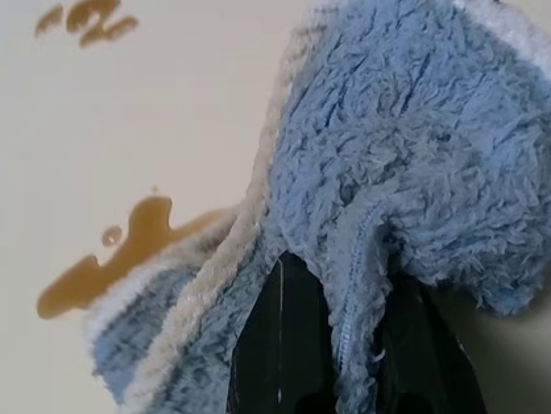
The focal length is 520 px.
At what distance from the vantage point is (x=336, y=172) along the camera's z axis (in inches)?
4.35

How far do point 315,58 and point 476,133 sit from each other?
0.135 feet

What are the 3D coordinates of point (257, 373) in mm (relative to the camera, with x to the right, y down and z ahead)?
(-3, 27, 84)

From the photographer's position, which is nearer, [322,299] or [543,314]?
[322,299]

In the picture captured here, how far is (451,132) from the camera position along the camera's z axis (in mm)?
109

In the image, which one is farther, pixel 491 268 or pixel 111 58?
pixel 111 58

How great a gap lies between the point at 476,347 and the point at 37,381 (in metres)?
0.150

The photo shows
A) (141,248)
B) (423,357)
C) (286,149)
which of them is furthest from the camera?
(141,248)

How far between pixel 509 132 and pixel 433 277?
33mm

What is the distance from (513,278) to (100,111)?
7.72 inches

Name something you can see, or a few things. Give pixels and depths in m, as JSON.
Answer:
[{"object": "blue rag", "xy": [435, 133], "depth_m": 0.110}, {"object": "largest splotch", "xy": [125, 259], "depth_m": 0.193}]

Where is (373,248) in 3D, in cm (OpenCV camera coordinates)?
(1.8, 0.8, 9.6)

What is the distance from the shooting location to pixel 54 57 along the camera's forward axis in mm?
285

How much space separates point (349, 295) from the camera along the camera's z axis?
0.092m

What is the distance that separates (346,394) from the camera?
8.4cm

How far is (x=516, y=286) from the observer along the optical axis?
115mm

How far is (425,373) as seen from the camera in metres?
0.080

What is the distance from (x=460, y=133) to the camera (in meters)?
0.109
